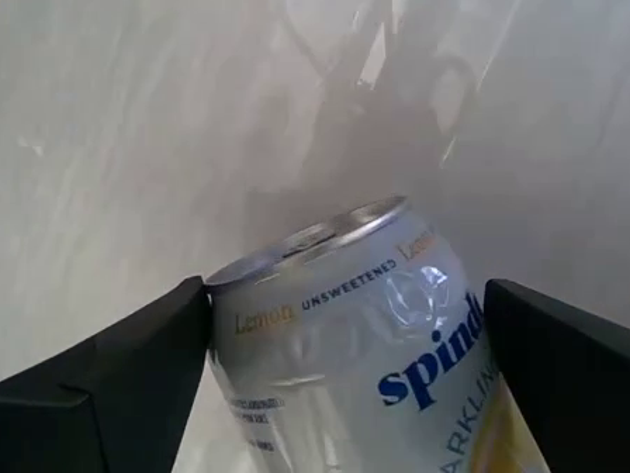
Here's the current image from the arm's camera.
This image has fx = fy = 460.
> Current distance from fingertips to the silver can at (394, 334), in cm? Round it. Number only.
2
